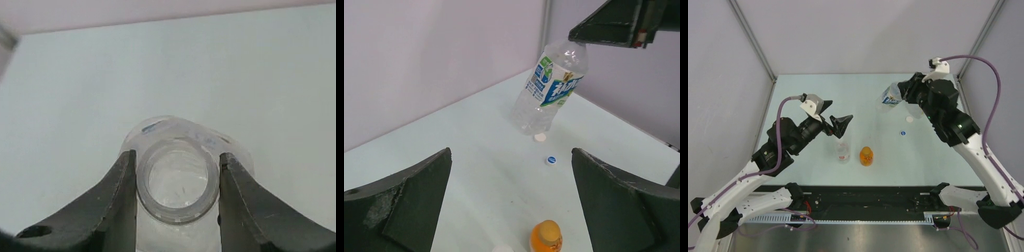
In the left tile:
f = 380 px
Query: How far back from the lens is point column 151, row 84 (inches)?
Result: 27.8
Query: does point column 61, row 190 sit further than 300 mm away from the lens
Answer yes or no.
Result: yes
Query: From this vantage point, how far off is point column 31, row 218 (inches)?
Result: 26.4
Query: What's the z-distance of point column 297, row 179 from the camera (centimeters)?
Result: 52.0
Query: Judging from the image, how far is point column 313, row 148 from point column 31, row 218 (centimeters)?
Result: 48.4
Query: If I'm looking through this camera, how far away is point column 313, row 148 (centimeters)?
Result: 53.1
